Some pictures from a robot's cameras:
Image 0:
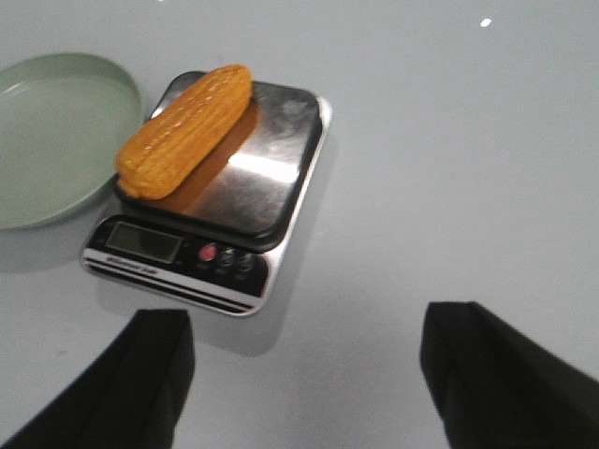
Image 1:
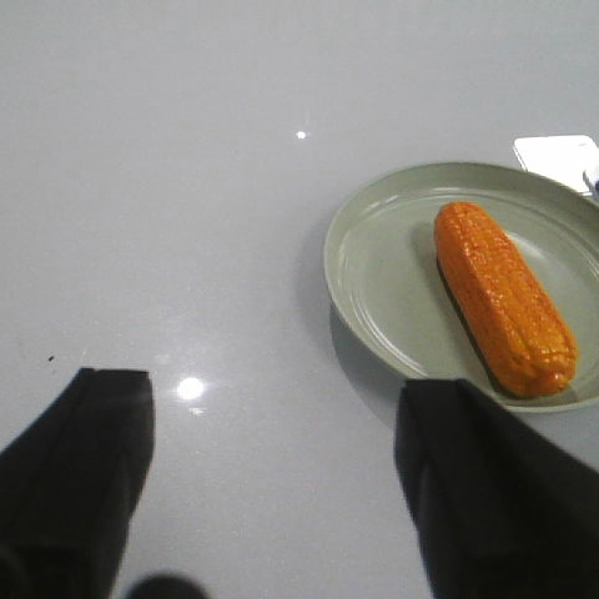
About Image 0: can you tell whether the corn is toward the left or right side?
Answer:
Left
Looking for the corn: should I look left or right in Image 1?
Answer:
Right
